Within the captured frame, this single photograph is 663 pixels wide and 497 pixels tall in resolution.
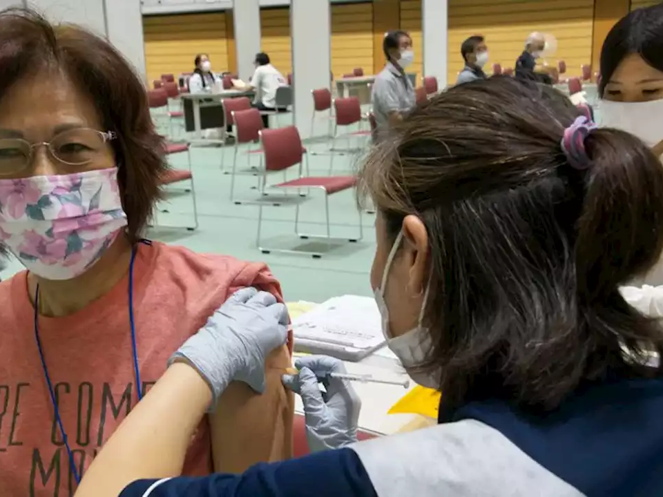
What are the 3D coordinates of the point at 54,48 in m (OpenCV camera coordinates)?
(-0.43, -0.31, 1.10)

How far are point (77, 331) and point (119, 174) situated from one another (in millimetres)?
289

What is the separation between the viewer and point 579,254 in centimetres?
77

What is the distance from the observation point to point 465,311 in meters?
0.81

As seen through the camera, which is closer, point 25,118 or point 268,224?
point 25,118

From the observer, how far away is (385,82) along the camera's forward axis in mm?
5983

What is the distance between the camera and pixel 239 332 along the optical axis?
3.49ft

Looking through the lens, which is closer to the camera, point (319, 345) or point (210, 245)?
point (319, 345)

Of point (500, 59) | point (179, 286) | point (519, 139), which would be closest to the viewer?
point (519, 139)

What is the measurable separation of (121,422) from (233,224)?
478 cm

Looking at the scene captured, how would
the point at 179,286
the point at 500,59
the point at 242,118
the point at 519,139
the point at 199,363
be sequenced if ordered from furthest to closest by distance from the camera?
the point at 500,59
the point at 242,118
the point at 179,286
the point at 199,363
the point at 519,139

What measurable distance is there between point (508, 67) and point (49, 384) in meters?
13.8

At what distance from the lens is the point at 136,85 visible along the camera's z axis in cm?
120

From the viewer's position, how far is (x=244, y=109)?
7.69 metres

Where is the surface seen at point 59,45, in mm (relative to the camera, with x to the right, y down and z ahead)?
(-427, -318, 1108)

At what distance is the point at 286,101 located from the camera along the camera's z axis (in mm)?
9859

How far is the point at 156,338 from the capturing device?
3.75 ft

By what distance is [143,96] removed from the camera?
1227 mm

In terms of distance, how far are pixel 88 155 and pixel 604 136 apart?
80 cm

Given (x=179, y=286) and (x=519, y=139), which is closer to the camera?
(x=519, y=139)

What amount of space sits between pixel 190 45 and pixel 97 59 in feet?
55.4

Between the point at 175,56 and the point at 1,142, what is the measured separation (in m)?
17.2

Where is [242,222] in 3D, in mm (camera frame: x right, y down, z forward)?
(-741, -214, 5896)
